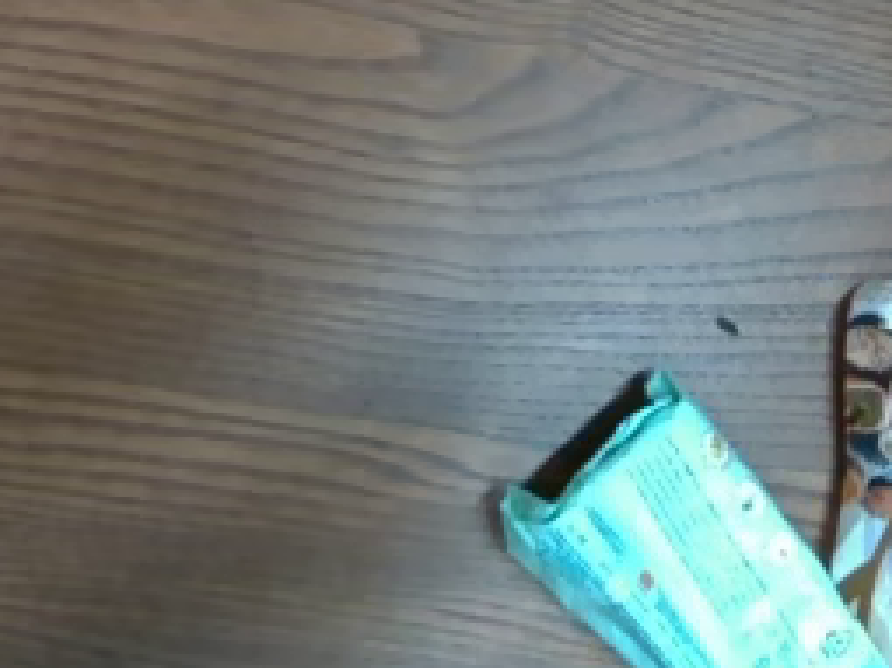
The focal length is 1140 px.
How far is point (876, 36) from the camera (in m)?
0.385
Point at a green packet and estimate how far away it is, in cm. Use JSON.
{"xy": [662, 547], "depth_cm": 33.8}
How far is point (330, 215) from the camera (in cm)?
34.9
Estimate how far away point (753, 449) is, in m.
0.374
